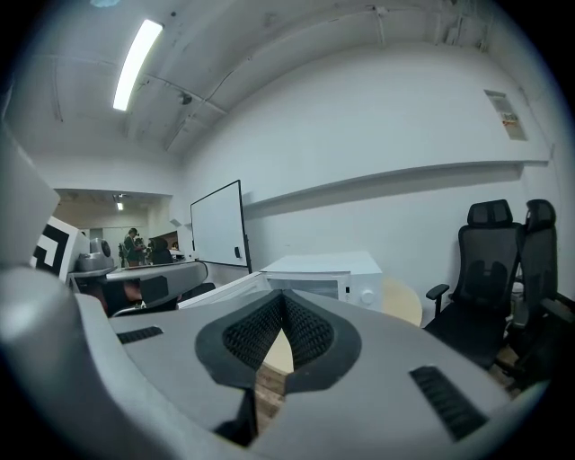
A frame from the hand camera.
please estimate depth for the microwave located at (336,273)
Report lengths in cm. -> 41.2 cm
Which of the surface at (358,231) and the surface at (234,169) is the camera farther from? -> the surface at (234,169)
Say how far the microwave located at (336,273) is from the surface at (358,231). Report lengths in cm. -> 78.5 cm
